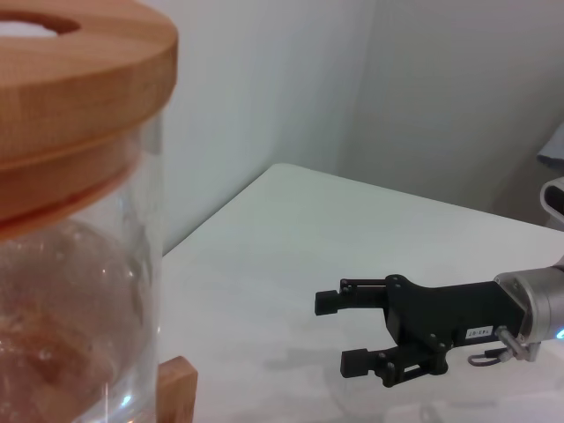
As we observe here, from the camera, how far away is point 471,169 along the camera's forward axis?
52.63 inches

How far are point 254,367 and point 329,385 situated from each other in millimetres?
66

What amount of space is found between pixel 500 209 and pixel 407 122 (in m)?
0.326

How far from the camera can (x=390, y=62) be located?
1.265m

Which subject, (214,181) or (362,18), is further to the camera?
(362,18)

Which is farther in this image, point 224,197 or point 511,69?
point 511,69

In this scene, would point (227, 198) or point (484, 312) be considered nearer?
point (484, 312)

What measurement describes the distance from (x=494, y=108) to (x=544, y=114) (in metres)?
0.105

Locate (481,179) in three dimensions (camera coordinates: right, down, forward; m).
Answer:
(0.510, -0.086, 1.342)

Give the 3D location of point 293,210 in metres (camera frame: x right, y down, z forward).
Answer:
(0.023, -0.005, 0.731)

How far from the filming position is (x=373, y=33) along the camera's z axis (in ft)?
4.106

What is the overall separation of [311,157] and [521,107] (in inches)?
20.73

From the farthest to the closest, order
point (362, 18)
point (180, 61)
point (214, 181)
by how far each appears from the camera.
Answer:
point (362, 18)
point (214, 181)
point (180, 61)

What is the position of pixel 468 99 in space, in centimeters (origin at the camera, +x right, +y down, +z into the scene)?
(44.6, -26.6, 125.4)

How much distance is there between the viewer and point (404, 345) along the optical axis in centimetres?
35.0

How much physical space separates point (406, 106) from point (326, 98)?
33.0 cm

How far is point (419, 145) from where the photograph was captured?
4.411 ft

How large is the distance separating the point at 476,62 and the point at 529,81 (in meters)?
0.122

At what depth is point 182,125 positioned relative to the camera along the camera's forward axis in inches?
22.57

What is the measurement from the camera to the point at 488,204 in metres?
1.369

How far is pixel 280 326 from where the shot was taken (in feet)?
1.698

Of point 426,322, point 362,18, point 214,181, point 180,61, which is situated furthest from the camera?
point 362,18

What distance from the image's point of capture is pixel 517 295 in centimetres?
38.6
